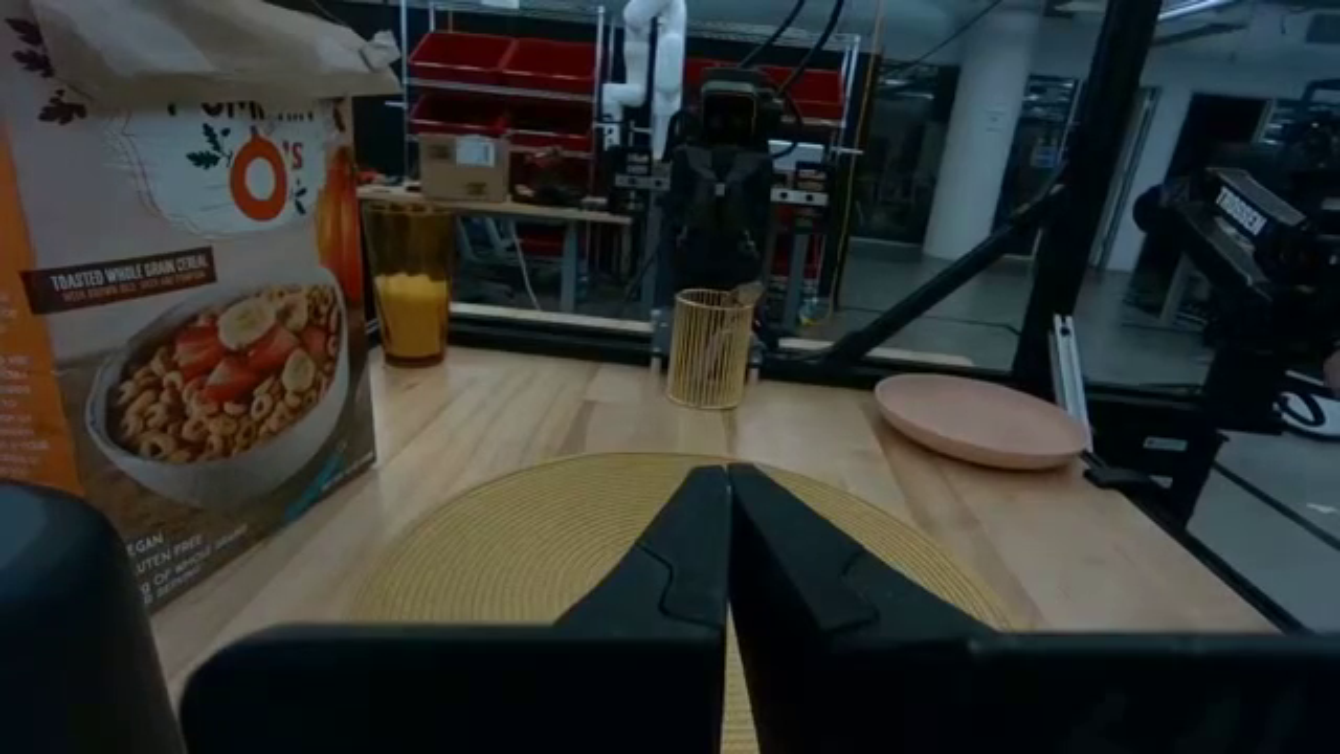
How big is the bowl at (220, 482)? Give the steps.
Real span: about 14.6 cm
Opposite edges: (107, 456), (347, 336)
Apparent span = sqrt((347 - 107)^2 + (456 - 336)^2) = 268 px
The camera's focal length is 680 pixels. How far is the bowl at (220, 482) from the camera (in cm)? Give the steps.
Depth = focal length * real span / apparent span = 680 * 14.6 / 268 = 37.0 cm
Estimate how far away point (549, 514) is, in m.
0.456
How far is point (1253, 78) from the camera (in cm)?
487.9
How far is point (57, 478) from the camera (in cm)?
28.0
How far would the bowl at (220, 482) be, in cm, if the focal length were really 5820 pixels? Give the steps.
Depth = focal length * real span / apparent span = 5820 * 14.6 / 268 = 317.1 cm
